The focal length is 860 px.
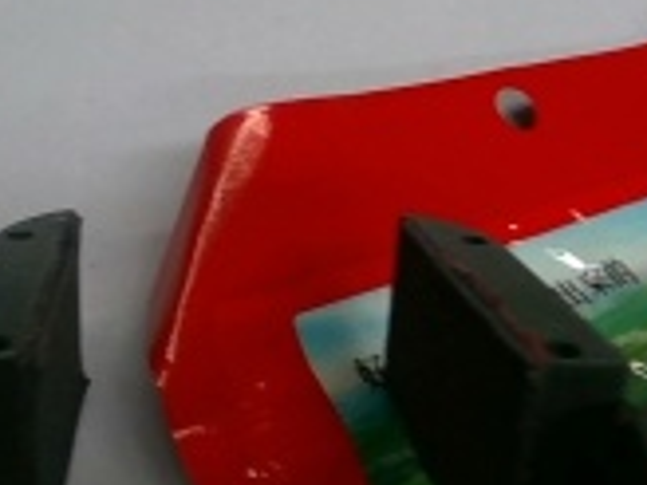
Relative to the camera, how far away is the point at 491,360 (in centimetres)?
7.9

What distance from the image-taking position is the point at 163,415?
10.6cm

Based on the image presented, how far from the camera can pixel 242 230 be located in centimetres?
9.7

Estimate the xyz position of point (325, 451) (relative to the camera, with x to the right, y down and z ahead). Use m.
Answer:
(0.000, 0.022, 0.092)

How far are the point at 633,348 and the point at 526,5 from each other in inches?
3.24

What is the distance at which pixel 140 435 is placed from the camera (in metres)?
0.107

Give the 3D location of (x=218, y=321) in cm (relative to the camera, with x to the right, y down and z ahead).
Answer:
(-1.2, 0.9, 9.3)

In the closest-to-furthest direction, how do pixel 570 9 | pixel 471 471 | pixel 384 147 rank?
pixel 471 471 → pixel 384 147 → pixel 570 9

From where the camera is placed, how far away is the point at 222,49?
146 mm

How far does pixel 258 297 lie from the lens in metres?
0.097

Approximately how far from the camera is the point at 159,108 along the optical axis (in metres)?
0.134

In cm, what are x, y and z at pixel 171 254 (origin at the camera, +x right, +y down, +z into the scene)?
(-1.9, 0.1, 10.5)

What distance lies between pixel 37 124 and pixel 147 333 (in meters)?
0.041

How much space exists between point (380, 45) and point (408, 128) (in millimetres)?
42

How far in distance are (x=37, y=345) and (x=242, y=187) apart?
0.035 meters

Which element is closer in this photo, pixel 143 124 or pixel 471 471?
pixel 471 471

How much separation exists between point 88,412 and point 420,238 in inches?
1.85

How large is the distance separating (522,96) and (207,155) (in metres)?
0.070

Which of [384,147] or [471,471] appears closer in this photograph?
[471,471]

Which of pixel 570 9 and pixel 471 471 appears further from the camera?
pixel 570 9

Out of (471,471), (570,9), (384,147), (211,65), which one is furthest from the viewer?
(570,9)

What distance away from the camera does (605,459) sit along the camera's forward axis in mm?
75

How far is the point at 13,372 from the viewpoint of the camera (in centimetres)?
6.6
